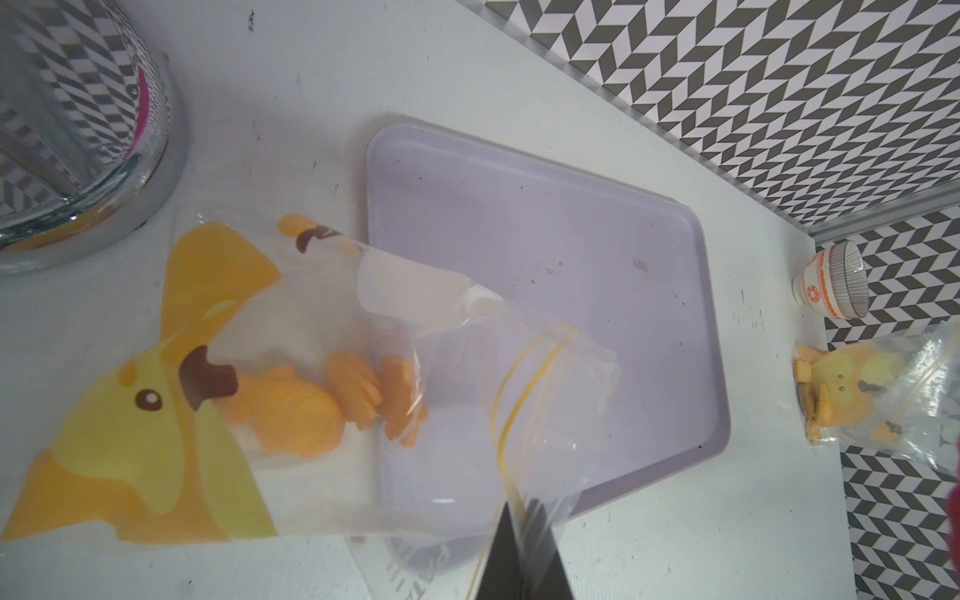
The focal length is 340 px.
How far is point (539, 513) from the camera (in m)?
0.09
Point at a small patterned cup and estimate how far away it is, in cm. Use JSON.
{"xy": [831, 283], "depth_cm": 53.0}
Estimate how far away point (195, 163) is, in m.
0.18
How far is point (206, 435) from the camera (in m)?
0.15
